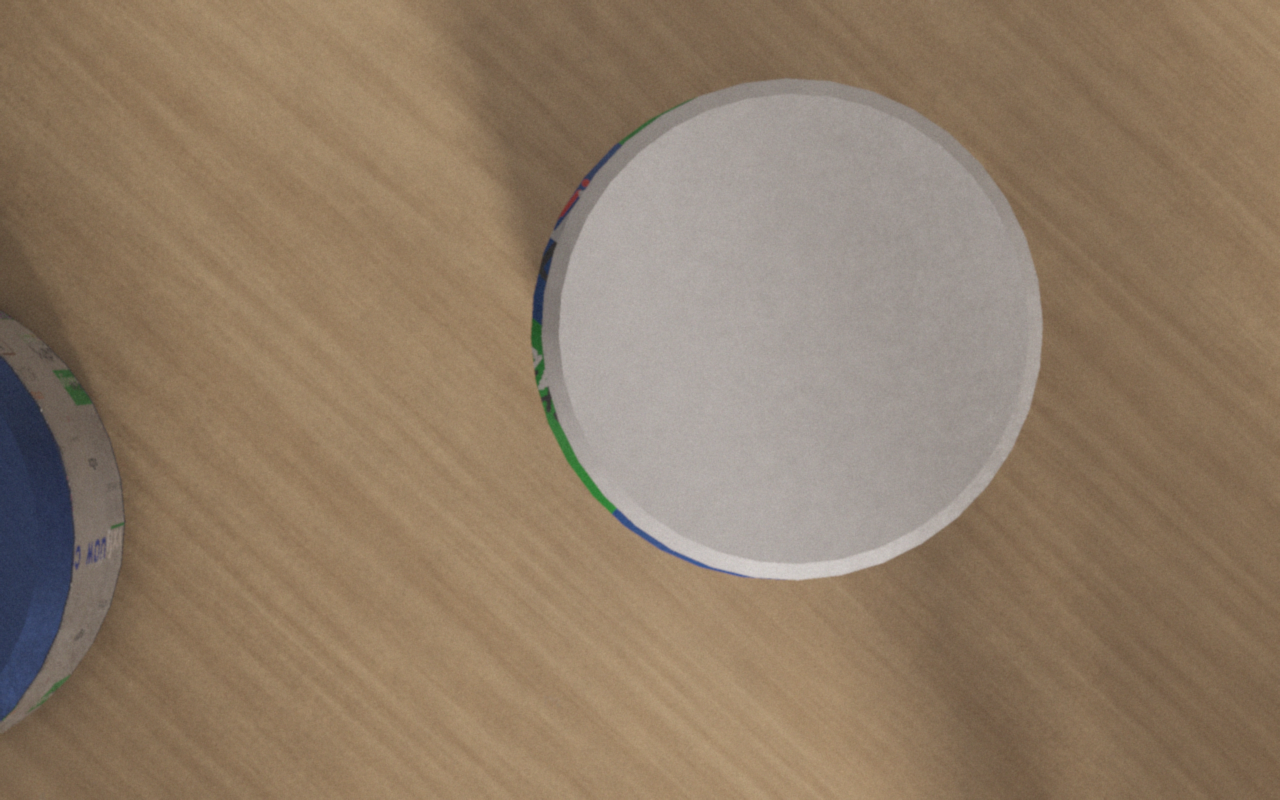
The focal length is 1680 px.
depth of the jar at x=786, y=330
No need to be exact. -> About 19 centimetres from the camera.
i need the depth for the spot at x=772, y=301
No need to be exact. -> 19 centimetres.
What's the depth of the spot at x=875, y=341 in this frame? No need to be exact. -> I'd say 19 centimetres.
